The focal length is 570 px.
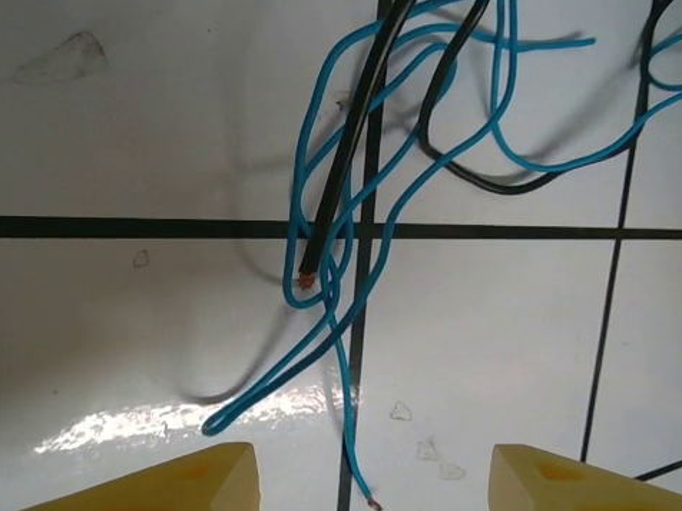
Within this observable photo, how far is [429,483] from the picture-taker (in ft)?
0.537

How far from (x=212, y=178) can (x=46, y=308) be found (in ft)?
0.131

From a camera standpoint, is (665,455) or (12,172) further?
(665,455)

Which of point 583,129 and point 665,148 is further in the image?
point 665,148

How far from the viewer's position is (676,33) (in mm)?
182

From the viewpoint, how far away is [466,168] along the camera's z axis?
14.9cm

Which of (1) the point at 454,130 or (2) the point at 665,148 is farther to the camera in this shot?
(2) the point at 665,148

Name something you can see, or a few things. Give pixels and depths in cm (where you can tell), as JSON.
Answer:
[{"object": "blue cable", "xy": [341, 375]}, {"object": "white tiled table", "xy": [83, 332], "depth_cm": 11.1}, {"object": "black cable", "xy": [363, 96]}]

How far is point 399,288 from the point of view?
0.478ft

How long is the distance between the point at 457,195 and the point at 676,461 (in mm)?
176

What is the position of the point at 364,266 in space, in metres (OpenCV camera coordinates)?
(0.006, 0.003, 0.139)

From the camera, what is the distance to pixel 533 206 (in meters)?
0.164

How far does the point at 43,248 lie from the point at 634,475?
223 millimetres

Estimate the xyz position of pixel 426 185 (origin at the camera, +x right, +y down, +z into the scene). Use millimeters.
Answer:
(22, -18, 144)

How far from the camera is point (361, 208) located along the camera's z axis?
0.446ft

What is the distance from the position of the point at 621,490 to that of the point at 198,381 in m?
0.086

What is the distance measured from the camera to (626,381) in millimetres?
204

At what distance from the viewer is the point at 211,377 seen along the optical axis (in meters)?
0.126
